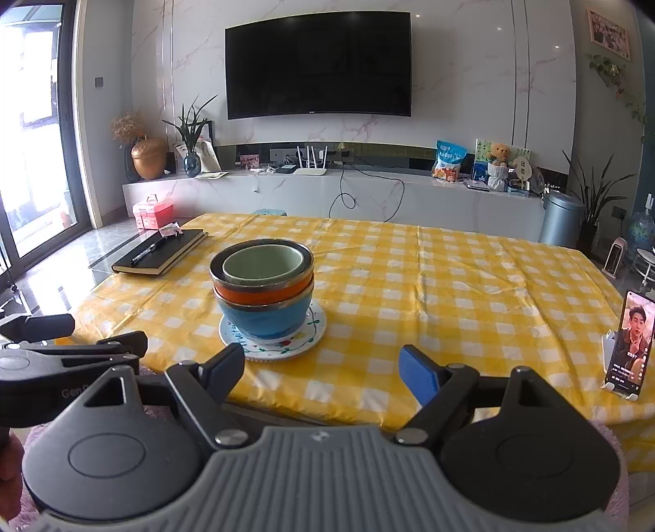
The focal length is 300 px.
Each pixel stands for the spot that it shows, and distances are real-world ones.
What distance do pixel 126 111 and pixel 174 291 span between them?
2389mm

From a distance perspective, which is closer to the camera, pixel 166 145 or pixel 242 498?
pixel 242 498

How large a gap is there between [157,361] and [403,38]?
74.87 inches

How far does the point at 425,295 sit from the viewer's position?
485mm

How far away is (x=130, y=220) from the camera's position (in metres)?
2.162

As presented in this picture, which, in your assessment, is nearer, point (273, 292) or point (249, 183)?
point (273, 292)

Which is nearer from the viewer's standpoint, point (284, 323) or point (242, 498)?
point (242, 498)

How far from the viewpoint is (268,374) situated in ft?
1.133

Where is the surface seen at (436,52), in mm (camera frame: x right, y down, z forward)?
(686, -1346, 1396)

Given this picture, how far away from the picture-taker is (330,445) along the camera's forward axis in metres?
0.053

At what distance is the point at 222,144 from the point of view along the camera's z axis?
203.2cm

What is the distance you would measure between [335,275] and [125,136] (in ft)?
7.621

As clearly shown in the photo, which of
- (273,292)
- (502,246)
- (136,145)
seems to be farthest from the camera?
(136,145)

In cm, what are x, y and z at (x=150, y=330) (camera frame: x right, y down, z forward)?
(-25.9, 8.2, 40.5)

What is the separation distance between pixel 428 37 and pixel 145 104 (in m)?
2.166

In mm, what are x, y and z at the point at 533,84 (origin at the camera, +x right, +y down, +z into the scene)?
(1322, -1203, 1302)

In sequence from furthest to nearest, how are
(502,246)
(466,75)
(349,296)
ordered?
(466,75), (502,246), (349,296)

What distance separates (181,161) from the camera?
2064 mm

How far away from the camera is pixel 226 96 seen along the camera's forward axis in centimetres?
181.5

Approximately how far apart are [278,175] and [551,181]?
5.924 feet

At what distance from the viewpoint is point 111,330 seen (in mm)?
401

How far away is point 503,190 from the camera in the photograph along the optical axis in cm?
157.7

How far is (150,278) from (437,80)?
183.3cm
